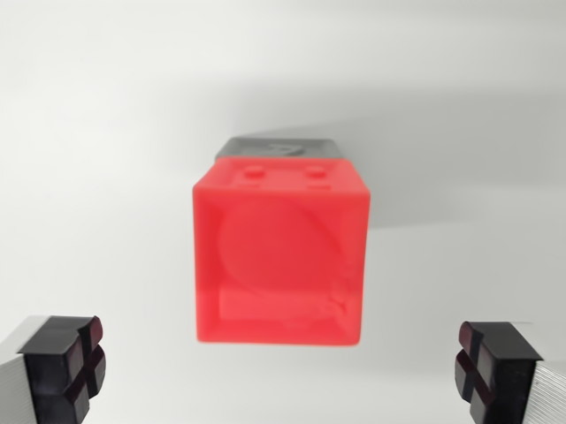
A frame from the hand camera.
Q1. Stretching a string straight from the camera to each, which of the translucent red plastic cube at (279,255) or the dark grey cube at (279,146) needs less string?
A1. the translucent red plastic cube

Q2. In standard image coordinates, where y grows downward, which of the translucent red plastic cube at (279,255) or the dark grey cube at (279,146) has the larger y value?
A2. the translucent red plastic cube

